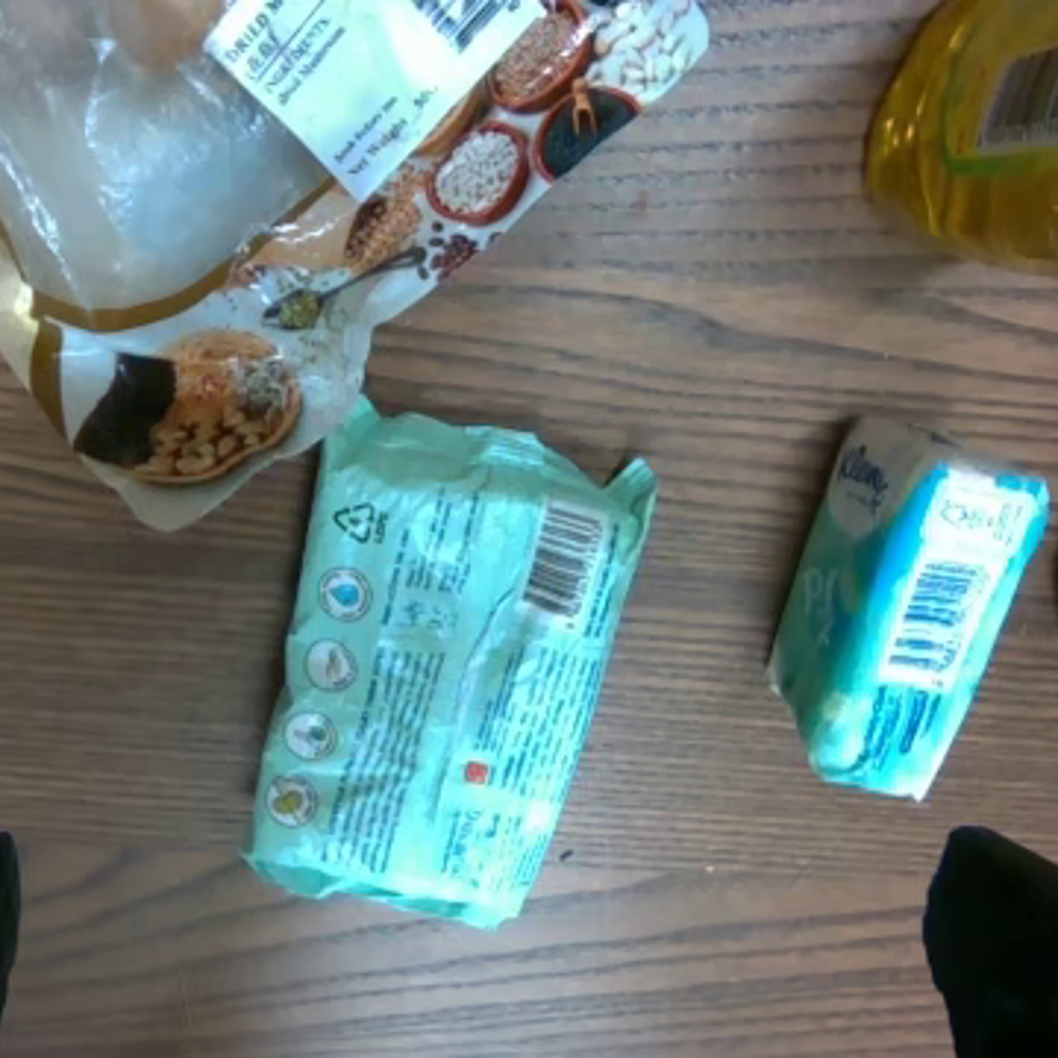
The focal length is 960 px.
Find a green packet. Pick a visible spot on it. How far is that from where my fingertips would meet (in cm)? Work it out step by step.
Where the fingertips would meet: pixel (455, 868), depth ≈ 9.5 cm
Green packet: pixel (471, 548), depth ≈ 21.7 cm
Ahead = object depth - fingertip depth = 21.7 - 9.5 = 12.2 cm
Right of the fingertips ≈ 0.2 cm
Down from the fingertips ≈ -3.0 cm
Straight-line distance = √(ahead² + right² + down²) = √(12.2² + 0.2² + (-3.0)²) = 12.6 cm
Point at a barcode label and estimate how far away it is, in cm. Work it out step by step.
Pixel: (568, 553)
Edges: (552, 614), (579, 512)
Span in the image = √((579 - 552)² + (614 - 512)²) = 106 px
Actual span ≈ 2.4 cm
Depth = focal length × actual span / span in the image = 960 × 2.4 / 106 = 21.7 cm
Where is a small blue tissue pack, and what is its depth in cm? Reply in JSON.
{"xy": [936, 515], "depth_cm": 18.7}
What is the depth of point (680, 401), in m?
0.230
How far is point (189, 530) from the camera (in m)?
0.239
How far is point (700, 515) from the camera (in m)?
0.240
